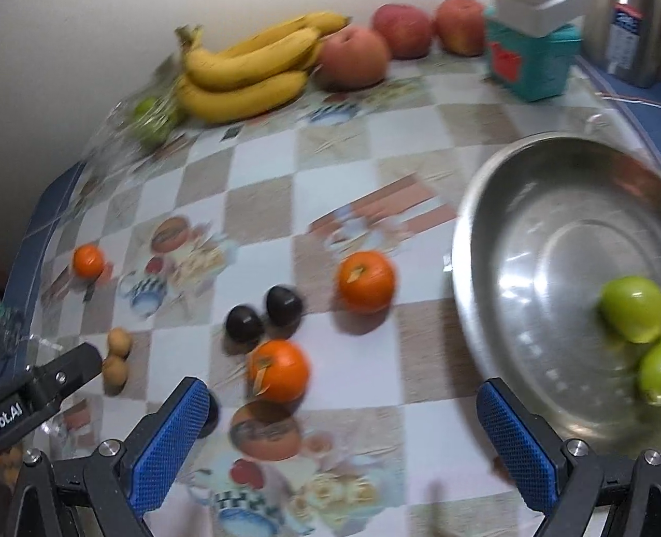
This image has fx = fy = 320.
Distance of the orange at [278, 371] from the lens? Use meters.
0.163m.
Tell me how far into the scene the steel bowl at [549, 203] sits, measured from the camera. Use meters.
0.189m.
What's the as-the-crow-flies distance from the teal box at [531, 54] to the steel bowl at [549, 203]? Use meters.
0.142m.
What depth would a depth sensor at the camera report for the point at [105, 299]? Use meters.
0.273m.
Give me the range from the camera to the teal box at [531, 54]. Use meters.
0.189m.
